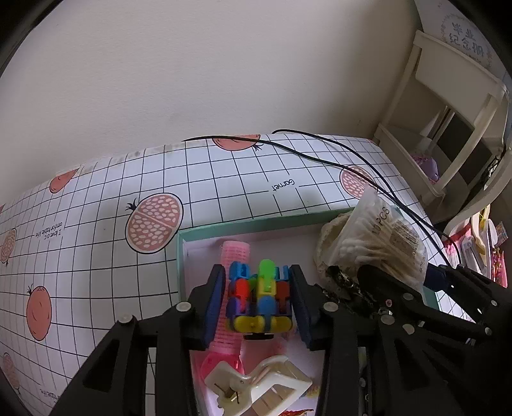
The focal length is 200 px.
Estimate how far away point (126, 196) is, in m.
0.207
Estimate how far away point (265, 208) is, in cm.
25.7
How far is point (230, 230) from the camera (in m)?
0.213
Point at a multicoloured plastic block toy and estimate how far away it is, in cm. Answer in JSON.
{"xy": [258, 307], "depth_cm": 9.0}
